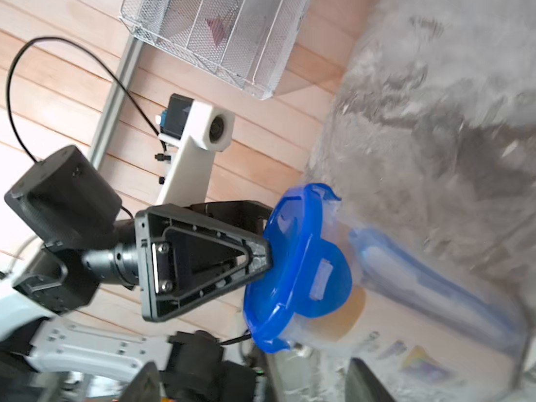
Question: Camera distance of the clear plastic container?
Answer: about 16 centimetres

